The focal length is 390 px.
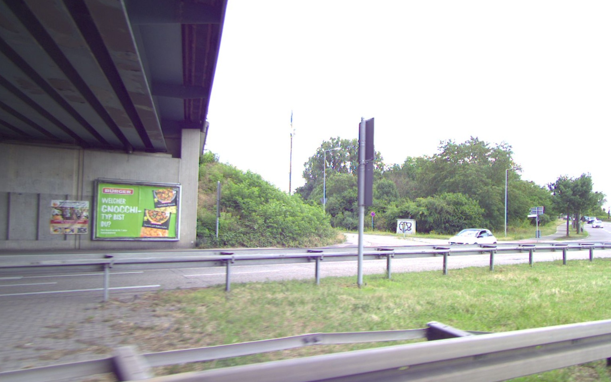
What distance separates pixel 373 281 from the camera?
29.0 ft

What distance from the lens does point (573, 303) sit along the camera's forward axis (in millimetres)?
6513

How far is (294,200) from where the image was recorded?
30449mm

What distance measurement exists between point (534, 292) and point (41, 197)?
19.4 meters

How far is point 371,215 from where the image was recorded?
58.9 metres

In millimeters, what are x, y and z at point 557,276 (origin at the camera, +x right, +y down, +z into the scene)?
(6602, 2157, 9993)

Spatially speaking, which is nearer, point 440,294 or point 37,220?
point 440,294

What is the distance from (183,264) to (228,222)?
15741 mm

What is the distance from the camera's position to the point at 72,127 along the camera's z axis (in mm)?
16357

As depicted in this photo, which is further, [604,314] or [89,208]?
[89,208]

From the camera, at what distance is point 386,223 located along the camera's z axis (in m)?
56.4

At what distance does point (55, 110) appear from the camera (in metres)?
14.0

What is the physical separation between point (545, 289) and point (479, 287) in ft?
4.17

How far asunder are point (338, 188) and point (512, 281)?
2335 inches

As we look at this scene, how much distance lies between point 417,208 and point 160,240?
39546mm

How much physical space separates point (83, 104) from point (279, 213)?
13.9m

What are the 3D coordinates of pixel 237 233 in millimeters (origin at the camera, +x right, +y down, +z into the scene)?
(-3813, 2322, 22150)

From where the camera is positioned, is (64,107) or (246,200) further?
(246,200)

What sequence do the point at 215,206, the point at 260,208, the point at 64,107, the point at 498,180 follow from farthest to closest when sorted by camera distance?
1. the point at 498,180
2. the point at 260,208
3. the point at 215,206
4. the point at 64,107

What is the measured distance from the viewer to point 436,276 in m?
9.83

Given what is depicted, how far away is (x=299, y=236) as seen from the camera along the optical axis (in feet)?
83.9

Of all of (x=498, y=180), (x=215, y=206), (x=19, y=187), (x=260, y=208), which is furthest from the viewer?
(x=498, y=180)

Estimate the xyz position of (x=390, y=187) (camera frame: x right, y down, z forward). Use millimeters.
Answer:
(13760, -577, 62987)
